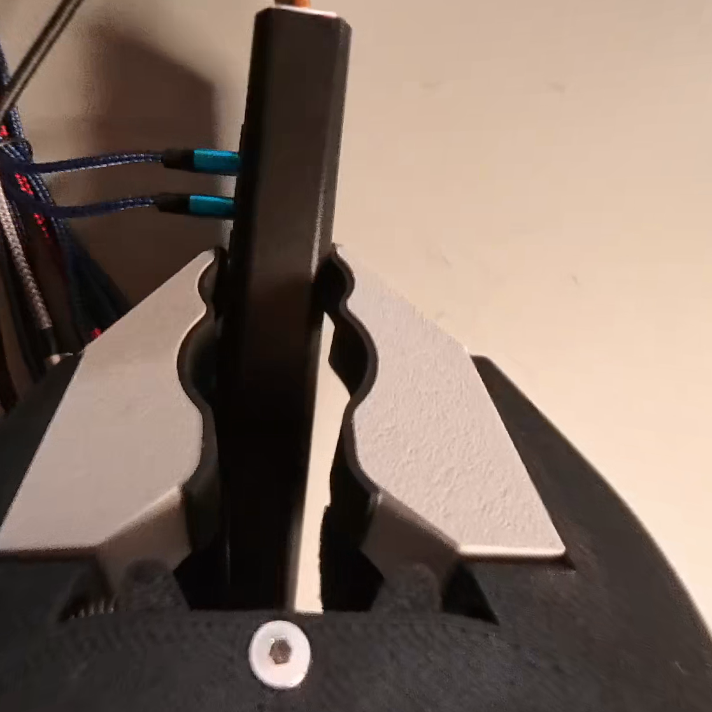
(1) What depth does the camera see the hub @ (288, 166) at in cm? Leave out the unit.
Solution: 11.6
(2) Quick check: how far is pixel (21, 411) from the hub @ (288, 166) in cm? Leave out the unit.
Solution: 7.7
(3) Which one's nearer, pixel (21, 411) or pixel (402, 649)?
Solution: pixel (402, 649)
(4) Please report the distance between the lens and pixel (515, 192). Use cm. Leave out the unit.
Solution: 22.8
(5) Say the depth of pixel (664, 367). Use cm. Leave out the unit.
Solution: 24.4
